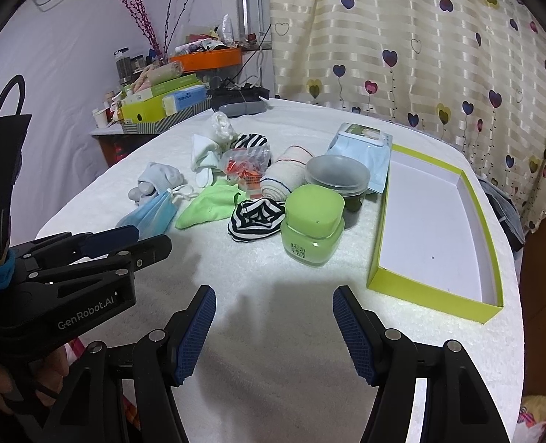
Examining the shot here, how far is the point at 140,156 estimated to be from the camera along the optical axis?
419mm

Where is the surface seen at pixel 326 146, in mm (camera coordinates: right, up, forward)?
(99, 141, 400)

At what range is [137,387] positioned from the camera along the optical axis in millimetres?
44

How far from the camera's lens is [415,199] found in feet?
0.91

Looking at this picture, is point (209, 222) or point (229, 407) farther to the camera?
point (209, 222)

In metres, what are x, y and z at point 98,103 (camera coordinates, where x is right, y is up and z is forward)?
(-0.890, 0.624, 0.781)

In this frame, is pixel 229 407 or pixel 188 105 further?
pixel 188 105

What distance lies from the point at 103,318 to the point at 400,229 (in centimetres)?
28.1

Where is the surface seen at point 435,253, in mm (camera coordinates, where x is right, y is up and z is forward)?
(186, -34, 209)

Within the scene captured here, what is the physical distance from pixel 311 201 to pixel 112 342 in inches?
8.86

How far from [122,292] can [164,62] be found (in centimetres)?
113.2

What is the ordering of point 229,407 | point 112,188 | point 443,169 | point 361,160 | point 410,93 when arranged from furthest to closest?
point 410,93 > point 112,188 > point 443,169 > point 361,160 > point 229,407

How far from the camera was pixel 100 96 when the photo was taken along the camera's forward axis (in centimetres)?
77.5

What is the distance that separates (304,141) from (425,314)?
0.36 m

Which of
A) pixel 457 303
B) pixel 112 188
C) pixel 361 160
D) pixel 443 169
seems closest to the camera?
pixel 457 303

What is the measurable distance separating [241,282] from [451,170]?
390 millimetres

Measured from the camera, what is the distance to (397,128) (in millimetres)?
500

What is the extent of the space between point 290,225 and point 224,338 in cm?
10.8

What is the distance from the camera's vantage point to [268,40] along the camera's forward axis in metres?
0.71

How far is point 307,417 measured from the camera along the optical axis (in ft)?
0.37

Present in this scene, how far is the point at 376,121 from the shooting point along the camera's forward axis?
1.699ft

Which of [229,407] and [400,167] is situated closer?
[229,407]

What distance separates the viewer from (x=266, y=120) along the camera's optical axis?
1.684 ft
